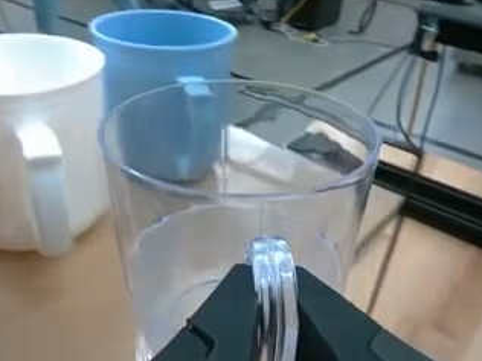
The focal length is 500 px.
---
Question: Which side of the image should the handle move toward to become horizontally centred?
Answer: Right.

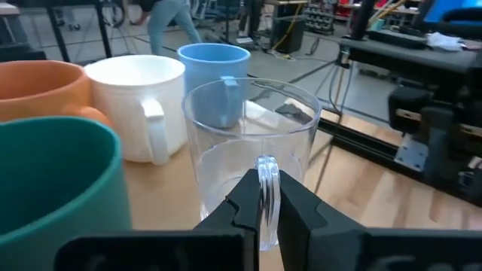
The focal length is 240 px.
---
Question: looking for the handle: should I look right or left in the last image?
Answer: Left.

